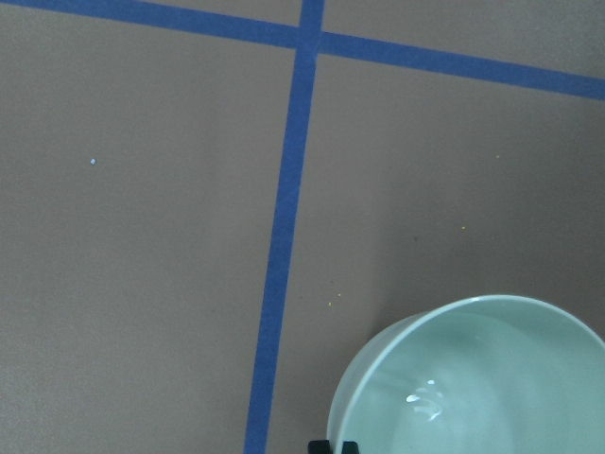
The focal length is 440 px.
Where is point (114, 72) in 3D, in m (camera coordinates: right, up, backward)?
(-0.085, 0.071, -0.198)

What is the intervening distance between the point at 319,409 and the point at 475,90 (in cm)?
17.2

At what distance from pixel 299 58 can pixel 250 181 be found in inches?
2.42

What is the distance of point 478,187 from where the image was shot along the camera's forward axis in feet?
0.703

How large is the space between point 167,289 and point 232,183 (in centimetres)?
5.8

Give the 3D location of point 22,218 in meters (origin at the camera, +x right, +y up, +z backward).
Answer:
(-0.126, 0.005, -0.196)

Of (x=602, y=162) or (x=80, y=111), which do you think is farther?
(x=602, y=162)

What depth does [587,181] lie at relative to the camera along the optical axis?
0.717 feet

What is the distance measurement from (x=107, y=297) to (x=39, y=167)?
66 mm

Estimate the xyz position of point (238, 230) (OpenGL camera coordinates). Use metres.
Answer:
(-0.030, -0.001, -0.203)

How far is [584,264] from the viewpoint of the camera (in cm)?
22.1

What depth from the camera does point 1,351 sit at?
197 mm

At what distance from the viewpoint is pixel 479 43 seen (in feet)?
0.696

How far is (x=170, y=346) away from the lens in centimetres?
20.4

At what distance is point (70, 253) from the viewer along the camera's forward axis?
199 millimetres

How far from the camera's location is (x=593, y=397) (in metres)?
0.184

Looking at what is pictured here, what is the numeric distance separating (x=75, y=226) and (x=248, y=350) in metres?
0.097

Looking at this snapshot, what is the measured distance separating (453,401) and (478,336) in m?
0.036

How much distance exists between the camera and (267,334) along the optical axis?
209mm
